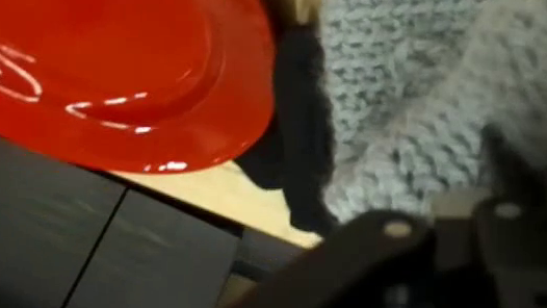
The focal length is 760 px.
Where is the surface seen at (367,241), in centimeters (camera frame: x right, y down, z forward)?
(1.4, 1.3, 11.5)

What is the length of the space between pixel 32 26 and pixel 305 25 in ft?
0.57

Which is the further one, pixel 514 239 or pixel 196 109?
pixel 196 109

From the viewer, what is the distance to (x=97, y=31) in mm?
424

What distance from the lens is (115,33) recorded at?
0.42 m

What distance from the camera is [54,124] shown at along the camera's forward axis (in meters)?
0.49

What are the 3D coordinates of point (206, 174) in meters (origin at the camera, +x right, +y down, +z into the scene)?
(-0.042, 0.013, 0.513)

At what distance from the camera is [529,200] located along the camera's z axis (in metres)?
0.13

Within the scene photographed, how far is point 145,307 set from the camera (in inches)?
90.36

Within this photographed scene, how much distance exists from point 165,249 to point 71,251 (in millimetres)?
259

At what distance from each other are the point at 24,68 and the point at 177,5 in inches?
5.13

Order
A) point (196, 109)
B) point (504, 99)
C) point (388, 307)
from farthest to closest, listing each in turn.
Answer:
1. point (196, 109)
2. point (504, 99)
3. point (388, 307)

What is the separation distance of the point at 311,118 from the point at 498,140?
8.94 inches

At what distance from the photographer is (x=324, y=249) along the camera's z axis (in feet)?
0.38

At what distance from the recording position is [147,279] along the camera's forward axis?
2338 millimetres

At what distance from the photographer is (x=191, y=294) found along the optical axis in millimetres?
2352

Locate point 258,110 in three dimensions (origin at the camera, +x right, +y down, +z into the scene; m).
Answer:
(-0.007, -0.022, 0.396)

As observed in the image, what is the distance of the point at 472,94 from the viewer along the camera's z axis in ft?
0.47

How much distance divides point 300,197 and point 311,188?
1.8cm

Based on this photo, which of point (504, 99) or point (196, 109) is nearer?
point (504, 99)

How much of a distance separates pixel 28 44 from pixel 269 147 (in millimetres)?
148

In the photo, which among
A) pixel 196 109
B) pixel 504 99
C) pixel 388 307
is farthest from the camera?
pixel 196 109
